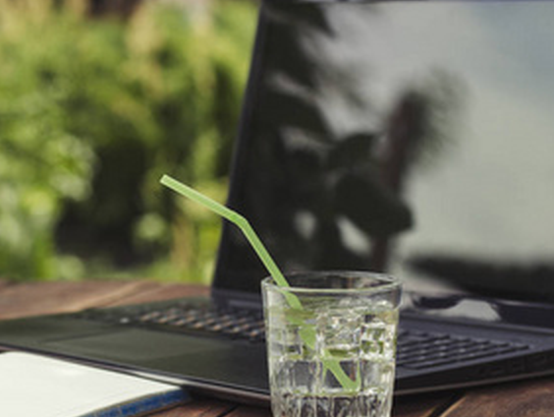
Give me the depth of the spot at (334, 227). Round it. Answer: 137 centimetres
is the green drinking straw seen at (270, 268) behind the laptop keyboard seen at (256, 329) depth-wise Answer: no
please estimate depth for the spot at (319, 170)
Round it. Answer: 138 centimetres
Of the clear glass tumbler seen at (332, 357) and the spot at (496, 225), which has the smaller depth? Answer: the clear glass tumbler seen at (332, 357)
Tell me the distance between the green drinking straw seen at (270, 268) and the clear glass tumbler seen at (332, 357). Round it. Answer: 6 centimetres
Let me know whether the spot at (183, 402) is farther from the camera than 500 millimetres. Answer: yes
